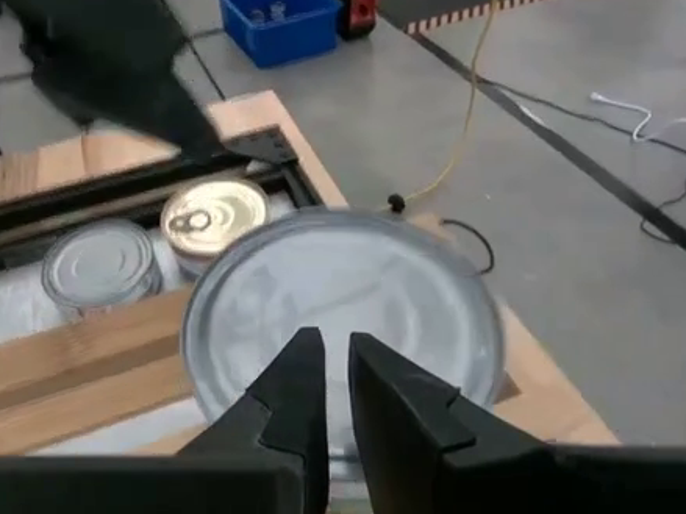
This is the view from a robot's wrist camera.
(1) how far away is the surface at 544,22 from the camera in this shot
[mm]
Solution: 3427
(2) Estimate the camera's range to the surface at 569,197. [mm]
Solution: 2230
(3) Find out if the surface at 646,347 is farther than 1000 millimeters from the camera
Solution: yes
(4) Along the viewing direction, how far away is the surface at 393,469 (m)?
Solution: 0.078
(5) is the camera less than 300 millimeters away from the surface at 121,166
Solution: no
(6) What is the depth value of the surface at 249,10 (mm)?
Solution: 2892
